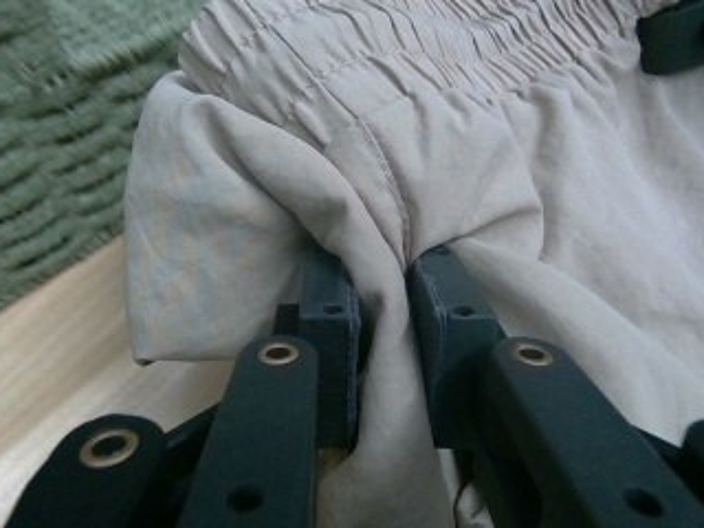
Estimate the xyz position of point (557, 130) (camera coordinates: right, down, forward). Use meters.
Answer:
(0.064, -0.041, 0.151)

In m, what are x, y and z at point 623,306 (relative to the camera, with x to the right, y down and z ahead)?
(0.069, 0.011, 0.124)

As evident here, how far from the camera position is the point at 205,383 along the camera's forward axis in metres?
0.162

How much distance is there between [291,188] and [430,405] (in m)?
0.047

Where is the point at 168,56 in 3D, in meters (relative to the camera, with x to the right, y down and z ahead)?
(-0.064, -0.072, 0.163)

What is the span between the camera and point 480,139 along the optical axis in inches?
4.33

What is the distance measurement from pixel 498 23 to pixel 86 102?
14.2cm

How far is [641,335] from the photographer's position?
4.51 inches

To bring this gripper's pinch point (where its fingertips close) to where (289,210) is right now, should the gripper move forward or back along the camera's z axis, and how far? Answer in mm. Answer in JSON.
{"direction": "back", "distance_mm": 19}

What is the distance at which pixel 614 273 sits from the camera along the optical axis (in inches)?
5.04

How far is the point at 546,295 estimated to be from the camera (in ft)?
0.334

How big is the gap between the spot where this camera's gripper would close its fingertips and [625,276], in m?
0.069

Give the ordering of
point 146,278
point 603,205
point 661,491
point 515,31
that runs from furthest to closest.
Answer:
1. point 515,31
2. point 603,205
3. point 146,278
4. point 661,491

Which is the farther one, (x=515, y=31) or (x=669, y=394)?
(x=515, y=31)

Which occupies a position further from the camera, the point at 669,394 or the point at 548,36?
the point at 548,36

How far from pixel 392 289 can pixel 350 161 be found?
0.087ft

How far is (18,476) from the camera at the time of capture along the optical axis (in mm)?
136

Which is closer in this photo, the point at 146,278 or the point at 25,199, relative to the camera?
the point at 146,278

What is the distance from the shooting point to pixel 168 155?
0.096 metres

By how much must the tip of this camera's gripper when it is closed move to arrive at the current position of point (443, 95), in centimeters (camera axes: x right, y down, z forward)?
(1.7, -4.8, 0.2)

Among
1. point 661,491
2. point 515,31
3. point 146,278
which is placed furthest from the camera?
point 515,31

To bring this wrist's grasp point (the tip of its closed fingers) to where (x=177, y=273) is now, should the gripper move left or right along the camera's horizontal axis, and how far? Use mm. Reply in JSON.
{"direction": "left", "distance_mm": 40}

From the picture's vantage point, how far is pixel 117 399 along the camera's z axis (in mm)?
154

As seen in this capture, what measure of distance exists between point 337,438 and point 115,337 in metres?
0.119

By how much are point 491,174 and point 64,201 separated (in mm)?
140

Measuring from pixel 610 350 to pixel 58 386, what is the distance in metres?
0.161

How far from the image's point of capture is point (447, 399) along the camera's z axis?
8.0 cm
